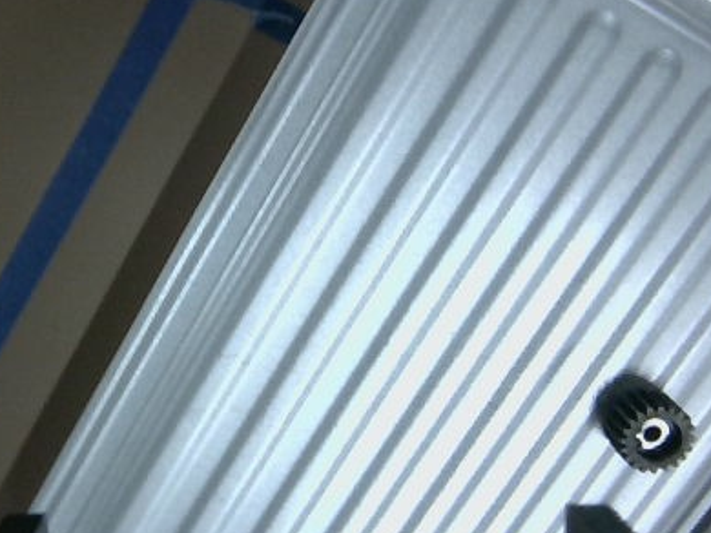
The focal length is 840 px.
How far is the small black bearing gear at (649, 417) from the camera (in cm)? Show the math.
Physical size ≈ 2.1 cm
Opposite edges: (616, 451), (669, 398)
Size in pixels = √((669 - 616)² + (451 - 398)²) = 75 px
Depth = focal length × physical size / size in pixels = 840 × 2.1 / 75 = 23.5 cm
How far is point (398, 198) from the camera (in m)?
0.223
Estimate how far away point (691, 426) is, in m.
0.233
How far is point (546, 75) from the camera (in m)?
0.216
